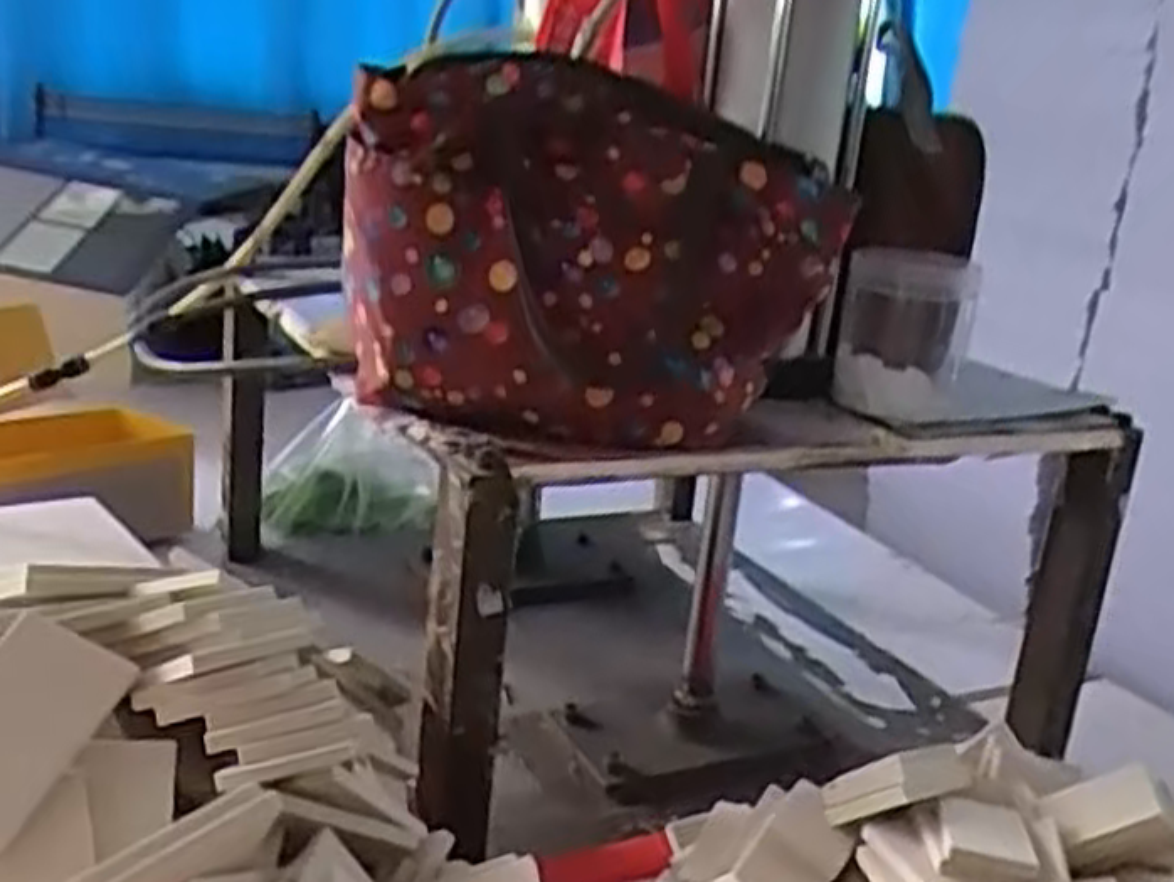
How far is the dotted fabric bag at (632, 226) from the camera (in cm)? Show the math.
Edge pixels: (342, 209), (857, 209)
True span ≈ 28.4 cm
Apparent span = 857 − 342 = 515 px
Focal length ≈ 1230 px
Depth = focal length × true span / apparent span = 1230 × 28.4 / 515 = 67.8 cm
